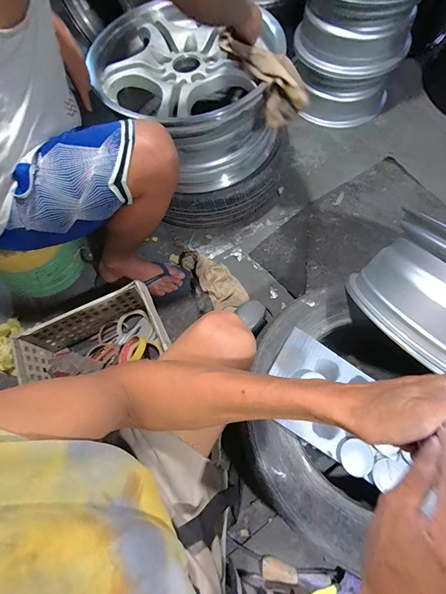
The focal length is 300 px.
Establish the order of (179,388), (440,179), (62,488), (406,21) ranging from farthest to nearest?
(440,179)
(406,21)
(179,388)
(62,488)

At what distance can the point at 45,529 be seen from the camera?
18.7 cm

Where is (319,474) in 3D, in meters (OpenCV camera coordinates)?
(0.183, 0.336, 0.565)

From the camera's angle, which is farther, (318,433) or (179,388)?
(318,433)

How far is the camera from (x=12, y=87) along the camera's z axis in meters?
0.480

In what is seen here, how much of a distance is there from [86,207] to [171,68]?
1.533 ft

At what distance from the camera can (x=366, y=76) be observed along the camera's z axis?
96.9 centimetres

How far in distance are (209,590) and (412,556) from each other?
0.819ft

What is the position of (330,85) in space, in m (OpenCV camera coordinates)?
(0.373, -0.738, 1.041)

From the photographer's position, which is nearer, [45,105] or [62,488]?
[62,488]

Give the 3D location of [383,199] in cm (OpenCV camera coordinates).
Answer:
(49.7, -30.2, 92.5)

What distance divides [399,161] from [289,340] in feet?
2.668

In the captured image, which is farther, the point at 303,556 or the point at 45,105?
the point at 303,556

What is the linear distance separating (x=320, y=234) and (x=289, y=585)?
2.794 ft

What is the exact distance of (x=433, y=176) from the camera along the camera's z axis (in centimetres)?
99.2

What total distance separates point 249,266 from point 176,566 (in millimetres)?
719

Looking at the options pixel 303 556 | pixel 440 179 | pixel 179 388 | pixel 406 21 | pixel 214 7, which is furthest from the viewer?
pixel 440 179

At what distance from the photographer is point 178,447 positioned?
384 mm

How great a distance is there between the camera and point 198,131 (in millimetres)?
674

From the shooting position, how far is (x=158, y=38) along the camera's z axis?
75.6 cm

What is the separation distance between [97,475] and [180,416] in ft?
0.310

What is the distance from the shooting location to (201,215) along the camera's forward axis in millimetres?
862

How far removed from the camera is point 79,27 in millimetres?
1333
